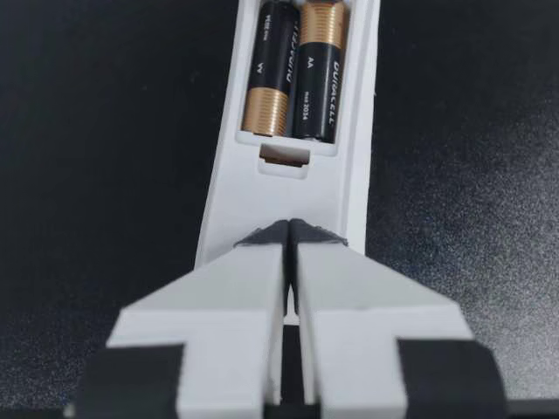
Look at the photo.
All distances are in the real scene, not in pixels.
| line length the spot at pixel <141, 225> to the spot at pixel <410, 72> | 4 inches |
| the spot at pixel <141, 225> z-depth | 7 inches |
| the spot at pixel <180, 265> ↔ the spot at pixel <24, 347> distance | 2 inches |
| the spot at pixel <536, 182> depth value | 8 inches |
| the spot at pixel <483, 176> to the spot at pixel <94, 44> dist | 6 inches |
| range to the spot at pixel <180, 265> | 7 inches |
